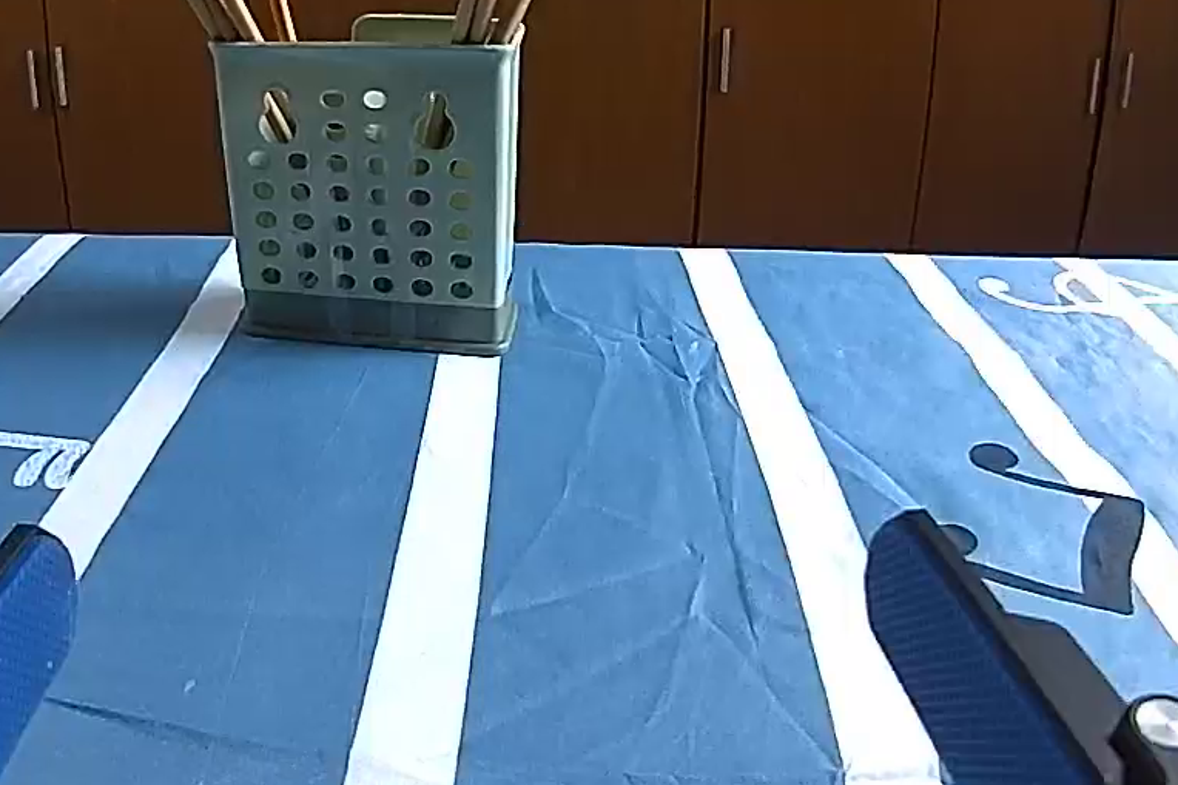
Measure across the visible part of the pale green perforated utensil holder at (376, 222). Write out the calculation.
Real size ~ 12.7 cm
Edge pixels: (228, 184), (514, 184)
Apparent size = 514 - 228 = 286 px
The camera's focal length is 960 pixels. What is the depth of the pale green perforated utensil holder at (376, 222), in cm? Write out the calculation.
Depth = focal length * real size / apparent size = 960 * 12.7 / 286 = 42.6 cm
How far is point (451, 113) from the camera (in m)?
0.385
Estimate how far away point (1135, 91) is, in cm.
143.4
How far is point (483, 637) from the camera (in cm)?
26.3
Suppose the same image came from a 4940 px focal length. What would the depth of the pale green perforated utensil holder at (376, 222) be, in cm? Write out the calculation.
Depth = focal length * real size / apparent size = 4940 * 12.7 / 286 = 219.4 cm
